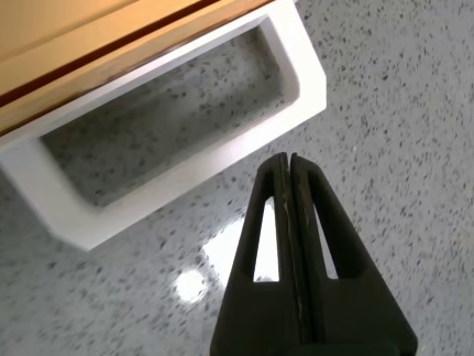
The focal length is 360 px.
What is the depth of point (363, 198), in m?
0.24
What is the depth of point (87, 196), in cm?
18.8
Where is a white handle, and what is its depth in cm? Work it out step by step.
Location: (80, 223)
Endpoints: (28, 202), (316, 55)
Apparent size = √((316 - 28)² + (202 - 55)²) = 323 px
Actual size ≈ 14.4 cm
Distance = focal length × actual size / apparent size = 360 × 14.4 / 323 = 16.0 cm
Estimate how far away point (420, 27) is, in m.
0.24
